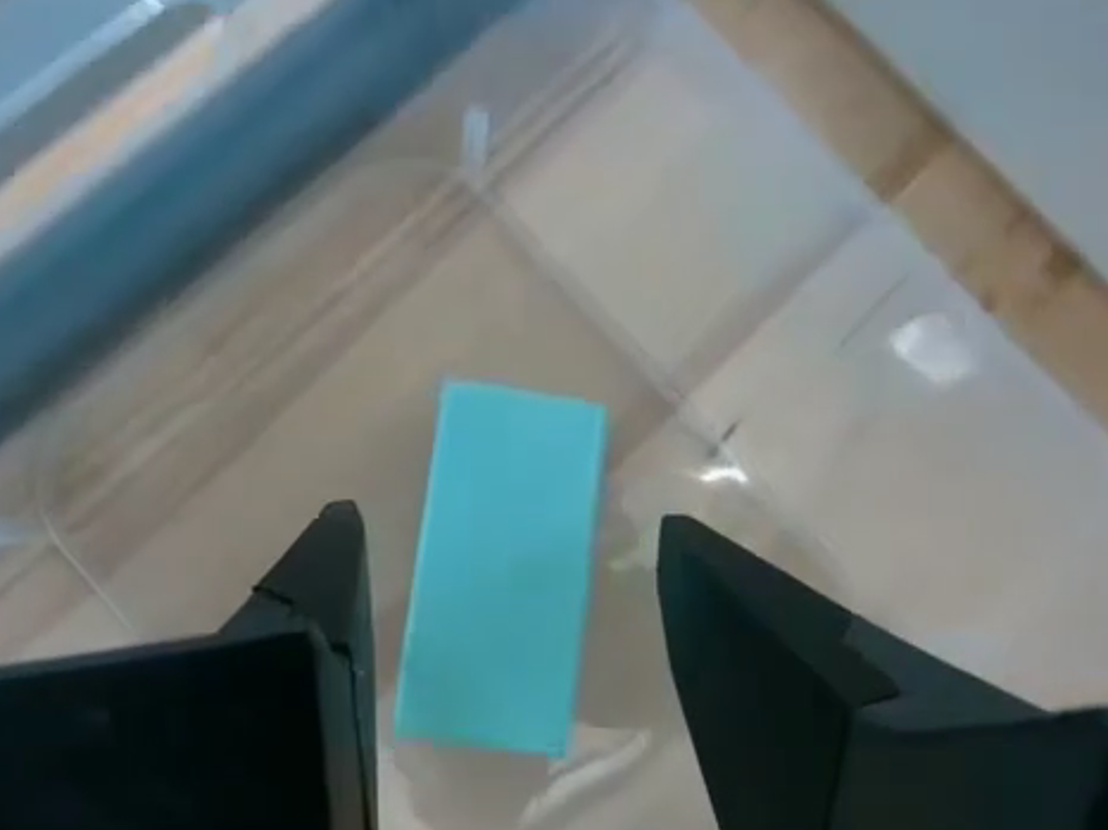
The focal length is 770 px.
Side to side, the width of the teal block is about 1.2in.
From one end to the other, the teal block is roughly 2.4in.
